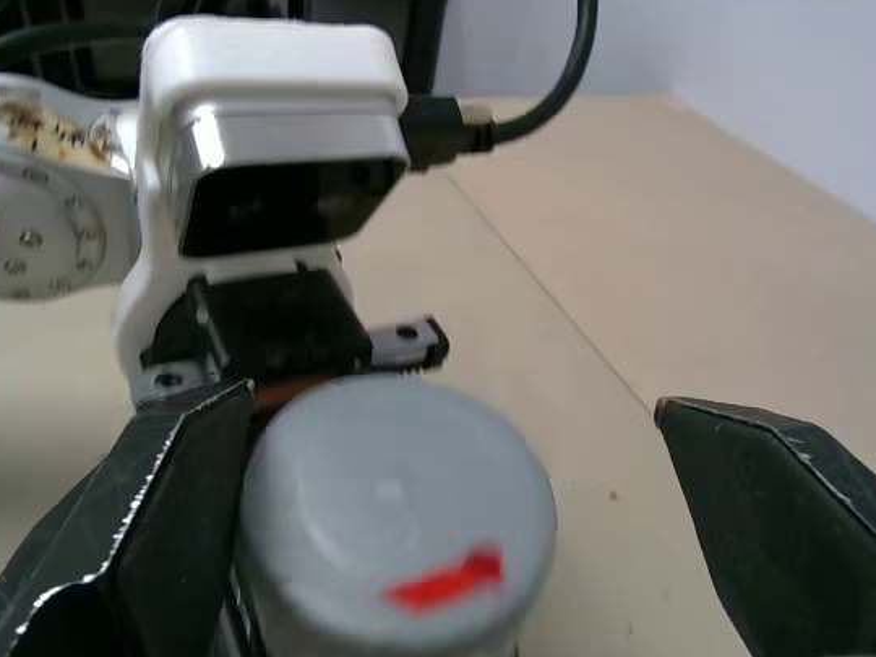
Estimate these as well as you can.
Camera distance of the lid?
About 88 mm
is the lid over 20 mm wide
Yes
